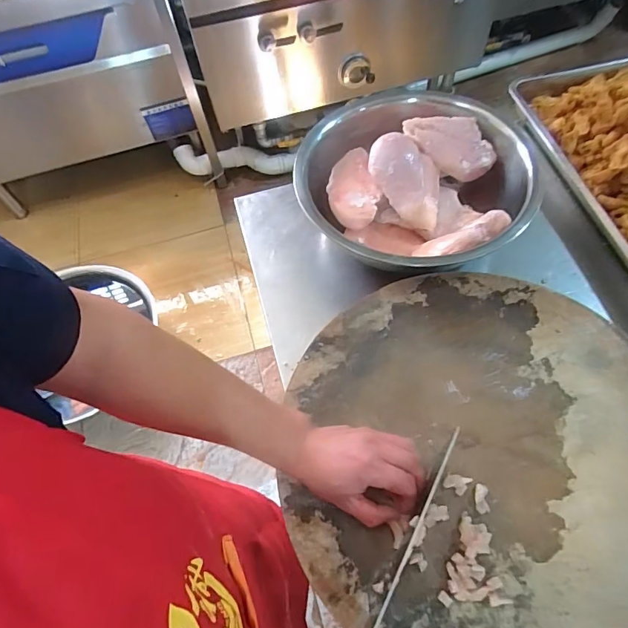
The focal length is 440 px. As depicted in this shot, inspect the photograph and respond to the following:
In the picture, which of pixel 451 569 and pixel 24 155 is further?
pixel 24 155

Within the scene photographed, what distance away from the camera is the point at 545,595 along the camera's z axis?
423 millimetres

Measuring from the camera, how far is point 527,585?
427mm

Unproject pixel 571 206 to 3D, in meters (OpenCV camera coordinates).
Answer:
(0.436, -0.181, 0.738)

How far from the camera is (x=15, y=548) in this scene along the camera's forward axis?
16.4 cm

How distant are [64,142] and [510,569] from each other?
2144 millimetres

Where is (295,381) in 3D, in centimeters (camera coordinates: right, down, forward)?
(-2.3, 8.5, 55.1)

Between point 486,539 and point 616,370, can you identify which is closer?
point 486,539

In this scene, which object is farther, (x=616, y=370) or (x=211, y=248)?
(x=211, y=248)

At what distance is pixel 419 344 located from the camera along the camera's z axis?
557 mm

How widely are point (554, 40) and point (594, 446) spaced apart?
2073mm

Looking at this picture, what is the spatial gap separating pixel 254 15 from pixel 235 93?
0.966ft

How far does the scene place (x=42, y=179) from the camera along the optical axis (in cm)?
193.7

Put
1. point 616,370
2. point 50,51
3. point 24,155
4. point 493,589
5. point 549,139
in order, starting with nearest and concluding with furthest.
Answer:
1. point 493,589
2. point 616,370
3. point 549,139
4. point 50,51
5. point 24,155

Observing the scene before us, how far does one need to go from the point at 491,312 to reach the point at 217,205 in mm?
1562

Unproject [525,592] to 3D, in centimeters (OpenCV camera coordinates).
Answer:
(20.5, 27.0, 42.4)

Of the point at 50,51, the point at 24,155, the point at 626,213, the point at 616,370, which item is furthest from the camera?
the point at 24,155

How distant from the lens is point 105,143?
1.86m

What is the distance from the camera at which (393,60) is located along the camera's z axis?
66.83 inches

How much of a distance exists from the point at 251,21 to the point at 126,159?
0.90 metres

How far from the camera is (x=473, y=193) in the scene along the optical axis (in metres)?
0.81

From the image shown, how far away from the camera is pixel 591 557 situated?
43.5 centimetres

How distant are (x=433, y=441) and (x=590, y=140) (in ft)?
1.89
